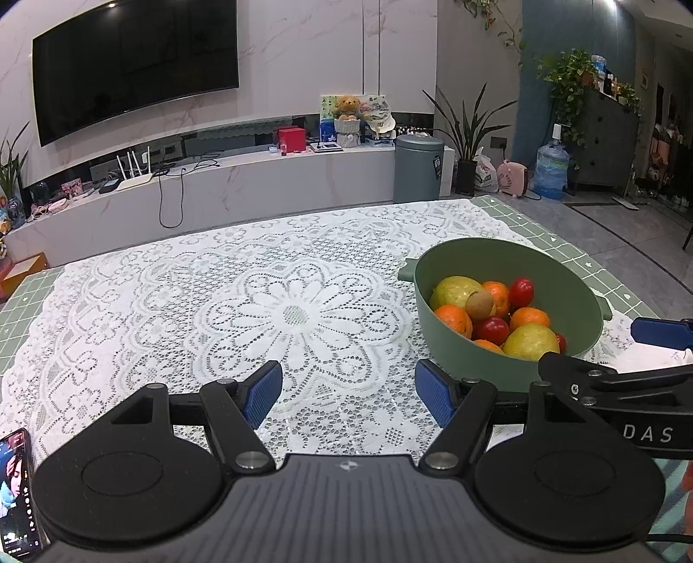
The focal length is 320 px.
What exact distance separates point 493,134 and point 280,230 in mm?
2189

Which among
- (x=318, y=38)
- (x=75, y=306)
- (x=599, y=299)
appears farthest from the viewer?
(x=318, y=38)

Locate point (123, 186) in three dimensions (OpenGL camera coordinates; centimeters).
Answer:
(-115.0, 52.5, -130.1)

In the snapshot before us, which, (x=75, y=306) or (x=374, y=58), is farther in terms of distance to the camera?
(x=374, y=58)

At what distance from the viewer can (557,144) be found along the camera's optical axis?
1.876m

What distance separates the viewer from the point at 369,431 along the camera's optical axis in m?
0.251

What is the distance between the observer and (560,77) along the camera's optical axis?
1703mm

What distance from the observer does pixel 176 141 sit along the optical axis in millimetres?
1468

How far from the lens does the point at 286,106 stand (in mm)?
1557

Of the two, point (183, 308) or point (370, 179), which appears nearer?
point (183, 308)

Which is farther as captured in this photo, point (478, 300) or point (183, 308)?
point (183, 308)

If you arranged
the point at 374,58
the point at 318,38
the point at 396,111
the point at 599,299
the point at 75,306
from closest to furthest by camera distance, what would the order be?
the point at 599,299, the point at 75,306, the point at 318,38, the point at 374,58, the point at 396,111

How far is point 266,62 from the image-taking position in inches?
53.89

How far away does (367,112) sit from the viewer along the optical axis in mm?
1653

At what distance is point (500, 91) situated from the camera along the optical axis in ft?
5.944

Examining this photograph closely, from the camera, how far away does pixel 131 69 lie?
1.060m

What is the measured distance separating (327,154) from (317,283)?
4.267 feet

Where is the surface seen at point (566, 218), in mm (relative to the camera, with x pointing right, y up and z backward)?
(1440, 471, -1741)

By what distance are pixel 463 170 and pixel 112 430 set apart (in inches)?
83.57

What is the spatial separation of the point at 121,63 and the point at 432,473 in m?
1.909

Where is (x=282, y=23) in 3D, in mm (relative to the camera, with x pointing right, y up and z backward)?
(-348, 1417, -1260)

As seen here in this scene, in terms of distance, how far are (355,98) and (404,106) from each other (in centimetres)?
34.6

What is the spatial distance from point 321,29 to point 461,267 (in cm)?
173.2
